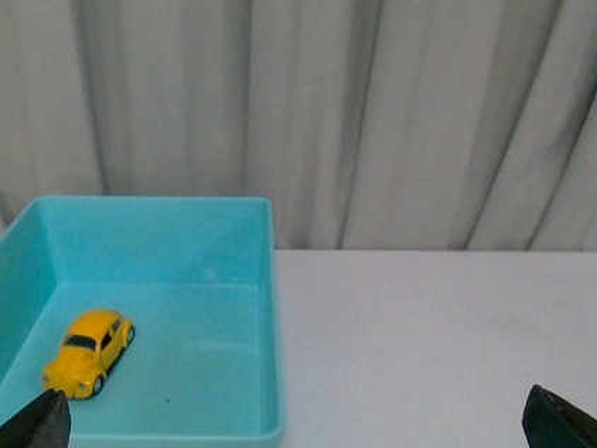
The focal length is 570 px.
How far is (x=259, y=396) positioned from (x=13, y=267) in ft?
0.81

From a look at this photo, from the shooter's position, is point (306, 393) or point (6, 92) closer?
point (306, 393)

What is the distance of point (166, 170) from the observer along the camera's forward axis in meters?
0.61

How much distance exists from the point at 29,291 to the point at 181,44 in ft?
0.93

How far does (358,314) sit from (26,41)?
1.398ft

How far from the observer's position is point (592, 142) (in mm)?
638

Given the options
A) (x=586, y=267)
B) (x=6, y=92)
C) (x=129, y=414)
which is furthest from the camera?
(x=586, y=267)

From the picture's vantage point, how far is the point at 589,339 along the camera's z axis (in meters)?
0.58

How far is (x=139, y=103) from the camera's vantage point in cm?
58.0

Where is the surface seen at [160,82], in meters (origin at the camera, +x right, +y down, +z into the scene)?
(-0.140, -0.143, 0.574)

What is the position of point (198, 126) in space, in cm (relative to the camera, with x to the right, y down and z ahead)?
(-10.6, -10.2, 59.8)

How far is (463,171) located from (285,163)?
0.646ft

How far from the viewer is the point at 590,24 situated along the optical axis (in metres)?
0.59

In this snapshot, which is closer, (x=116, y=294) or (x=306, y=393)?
(x=306, y=393)

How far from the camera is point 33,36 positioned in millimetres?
531

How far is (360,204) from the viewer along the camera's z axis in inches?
25.72

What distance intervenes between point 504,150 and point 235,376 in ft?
1.28

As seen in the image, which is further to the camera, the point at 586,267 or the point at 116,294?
the point at 586,267

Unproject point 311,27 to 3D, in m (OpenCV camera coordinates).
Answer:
(0.011, -0.185, 0.556)

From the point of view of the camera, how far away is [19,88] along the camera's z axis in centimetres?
55.8

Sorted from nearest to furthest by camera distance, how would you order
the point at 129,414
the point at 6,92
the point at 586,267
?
the point at 129,414 → the point at 6,92 → the point at 586,267

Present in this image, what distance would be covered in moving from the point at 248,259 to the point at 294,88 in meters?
0.18

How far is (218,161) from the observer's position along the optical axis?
61.8 centimetres
